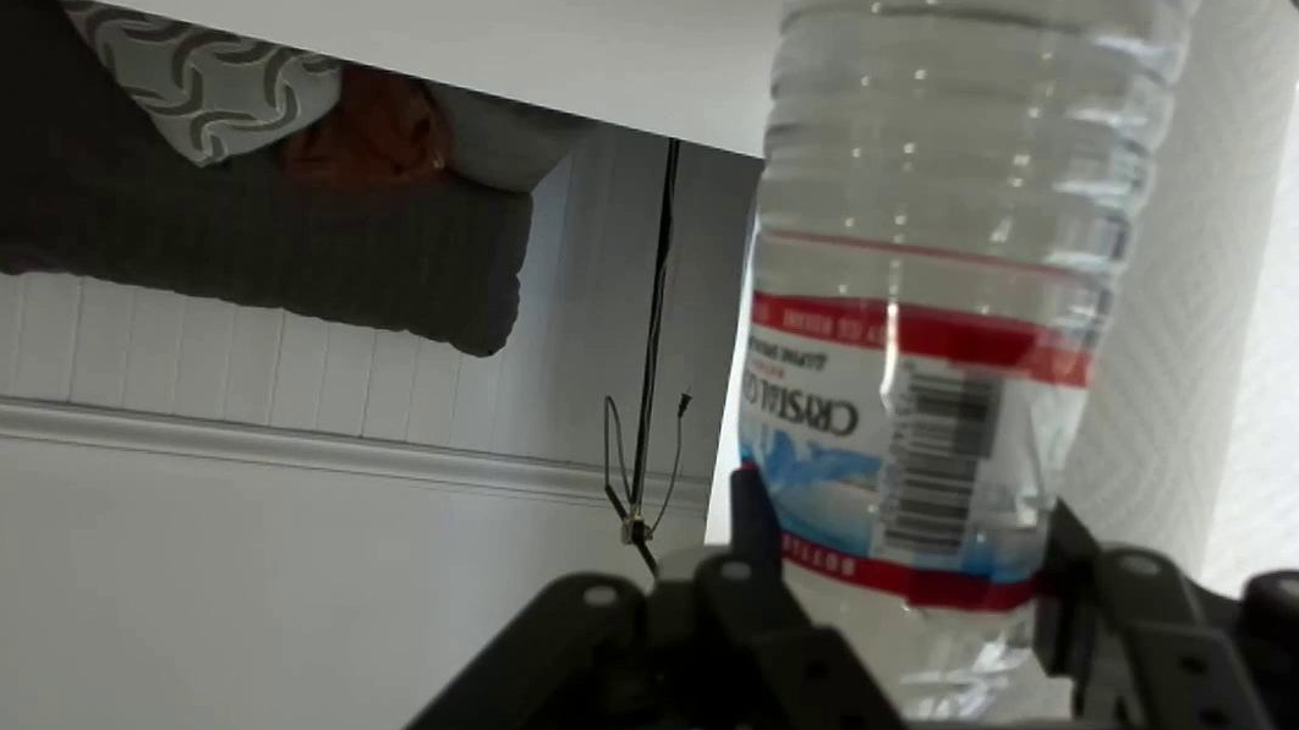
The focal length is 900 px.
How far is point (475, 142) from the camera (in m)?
1.177
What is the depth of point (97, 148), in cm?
128.2
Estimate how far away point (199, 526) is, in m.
1.709
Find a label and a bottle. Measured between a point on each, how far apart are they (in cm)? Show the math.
Label: pixel (910, 404), depth ≈ 12.6 cm
Bottle: pixel (975, 76), depth ≈ 12.0 cm
Gap across the image ≈ 4.4 cm
Depth gap = 12.6 - 12.0 = 0.6 cm
Total distance = √(gap across the image² + depth gap²) = √(4.4² + 0.6²) = 4.4 cm
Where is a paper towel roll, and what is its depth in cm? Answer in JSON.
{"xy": [1144, 471], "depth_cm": 22.9}
